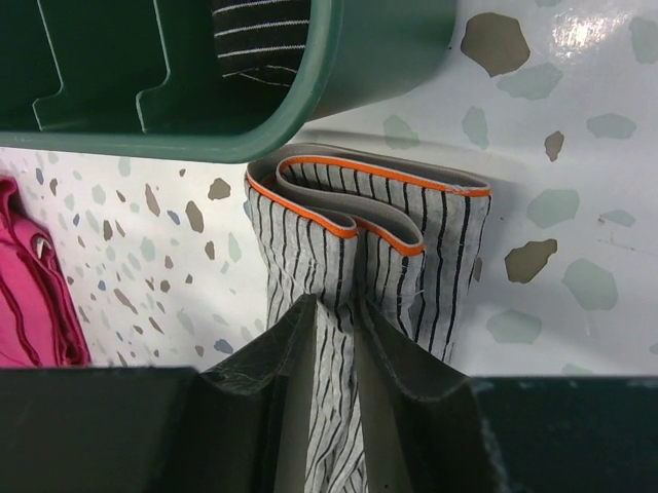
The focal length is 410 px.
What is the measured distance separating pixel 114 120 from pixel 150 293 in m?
0.178

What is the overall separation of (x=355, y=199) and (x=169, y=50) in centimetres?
7.3

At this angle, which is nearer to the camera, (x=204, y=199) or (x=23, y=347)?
(x=204, y=199)

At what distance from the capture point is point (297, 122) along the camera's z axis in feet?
0.226

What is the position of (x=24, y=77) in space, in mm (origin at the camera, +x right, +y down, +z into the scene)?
(-135, -76, 172)

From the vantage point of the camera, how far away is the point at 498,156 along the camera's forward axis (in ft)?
0.431

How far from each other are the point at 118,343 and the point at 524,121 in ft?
1.211

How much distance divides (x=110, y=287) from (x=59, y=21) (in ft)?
0.799

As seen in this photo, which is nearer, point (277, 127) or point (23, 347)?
point (277, 127)

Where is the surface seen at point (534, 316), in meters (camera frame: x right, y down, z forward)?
(0.070, 0.023, 0.143)

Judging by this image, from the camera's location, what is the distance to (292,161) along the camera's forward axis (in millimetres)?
156

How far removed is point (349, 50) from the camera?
70 mm

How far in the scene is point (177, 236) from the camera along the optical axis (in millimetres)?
250

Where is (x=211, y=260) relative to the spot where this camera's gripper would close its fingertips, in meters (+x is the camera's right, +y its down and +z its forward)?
(-0.073, -0.013, 0.089)

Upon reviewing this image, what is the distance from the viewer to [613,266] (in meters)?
0.124

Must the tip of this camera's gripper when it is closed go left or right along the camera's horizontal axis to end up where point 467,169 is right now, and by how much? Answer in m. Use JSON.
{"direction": "right", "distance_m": 0.046}

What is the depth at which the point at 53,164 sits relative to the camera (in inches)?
12.21

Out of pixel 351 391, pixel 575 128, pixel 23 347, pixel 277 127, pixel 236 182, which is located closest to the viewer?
pixel 277 127

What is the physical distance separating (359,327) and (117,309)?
0.945 ft

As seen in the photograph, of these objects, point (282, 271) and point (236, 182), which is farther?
point (236, 182)

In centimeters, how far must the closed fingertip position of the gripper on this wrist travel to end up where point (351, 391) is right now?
4.9

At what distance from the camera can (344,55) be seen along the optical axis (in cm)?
7.0

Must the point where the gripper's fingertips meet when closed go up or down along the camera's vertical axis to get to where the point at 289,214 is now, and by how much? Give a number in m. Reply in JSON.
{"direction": "up", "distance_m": 0.031}

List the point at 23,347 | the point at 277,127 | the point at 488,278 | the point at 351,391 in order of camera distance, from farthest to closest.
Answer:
the point at 23,347
the point at 351,391
the point at 488,278
the point at 277,127

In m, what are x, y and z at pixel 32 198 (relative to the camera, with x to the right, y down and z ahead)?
(-0.273, -0.048, 0.357)

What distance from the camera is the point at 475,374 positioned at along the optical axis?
165 millimetres

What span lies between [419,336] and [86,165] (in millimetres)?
259
